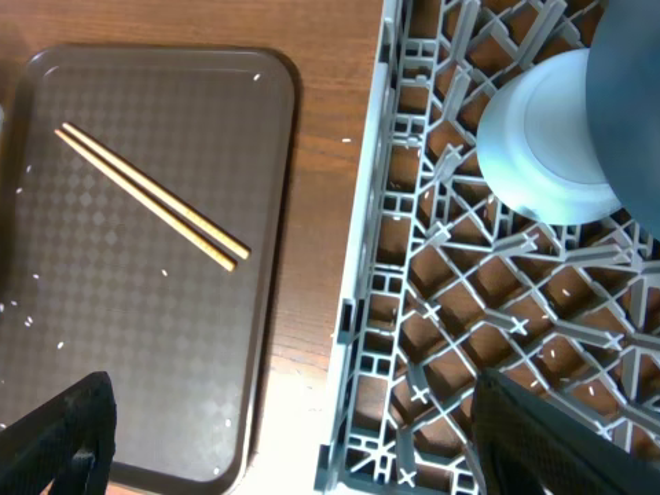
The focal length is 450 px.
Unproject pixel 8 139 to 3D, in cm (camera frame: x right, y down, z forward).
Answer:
(-33.8, -11.4, 44.2)

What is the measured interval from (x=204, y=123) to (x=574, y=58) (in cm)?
30.1

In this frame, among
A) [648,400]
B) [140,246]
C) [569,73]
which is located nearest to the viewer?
[569,73]

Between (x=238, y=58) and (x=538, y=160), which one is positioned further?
(x=238, y=58)

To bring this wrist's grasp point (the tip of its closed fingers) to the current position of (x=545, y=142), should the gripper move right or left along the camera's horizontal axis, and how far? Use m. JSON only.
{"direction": "right", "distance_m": 0.140}

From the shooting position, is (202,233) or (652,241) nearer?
(652,241)

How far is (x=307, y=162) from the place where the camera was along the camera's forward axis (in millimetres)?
405

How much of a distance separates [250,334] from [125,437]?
157 mm

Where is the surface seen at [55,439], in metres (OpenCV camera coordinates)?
(-0.045, 0.031, 0.069)

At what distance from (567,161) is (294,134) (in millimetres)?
223

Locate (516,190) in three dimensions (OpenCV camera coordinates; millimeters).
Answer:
(125, -39, 311)

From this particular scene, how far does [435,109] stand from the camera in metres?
0.38

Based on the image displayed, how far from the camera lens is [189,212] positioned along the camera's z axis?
410mm

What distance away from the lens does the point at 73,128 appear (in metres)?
0.43

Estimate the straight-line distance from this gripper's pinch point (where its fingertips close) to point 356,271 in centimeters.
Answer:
20.0

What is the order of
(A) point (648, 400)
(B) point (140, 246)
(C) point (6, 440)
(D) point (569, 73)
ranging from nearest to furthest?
(C) point (6, 440)
(D) point (569, 73)
(A) point (648, 400)
(B) point (140, 246)

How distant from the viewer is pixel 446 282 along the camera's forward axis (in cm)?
37.5

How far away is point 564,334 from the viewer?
1.144 ft

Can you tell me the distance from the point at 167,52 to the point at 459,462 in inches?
17.80

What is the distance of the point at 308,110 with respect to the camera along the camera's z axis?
409 mm

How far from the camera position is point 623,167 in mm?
269

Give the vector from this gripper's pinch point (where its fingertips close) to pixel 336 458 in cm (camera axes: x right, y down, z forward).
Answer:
(1.1, 11.9, 23.0)

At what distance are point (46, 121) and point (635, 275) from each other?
1.811 feet

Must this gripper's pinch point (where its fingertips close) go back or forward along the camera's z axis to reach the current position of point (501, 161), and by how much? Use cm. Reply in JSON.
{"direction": "forward", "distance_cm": 21.3}

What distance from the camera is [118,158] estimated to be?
42.5 centimetres

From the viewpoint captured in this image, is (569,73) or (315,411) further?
(315,411)

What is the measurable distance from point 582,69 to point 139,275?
385 mm
